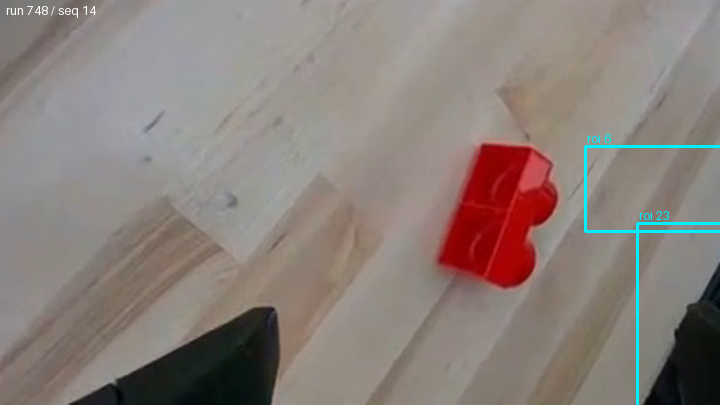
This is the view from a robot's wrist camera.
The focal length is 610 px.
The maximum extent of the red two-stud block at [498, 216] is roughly six centimetres.
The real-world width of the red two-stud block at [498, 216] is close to four centimetres.
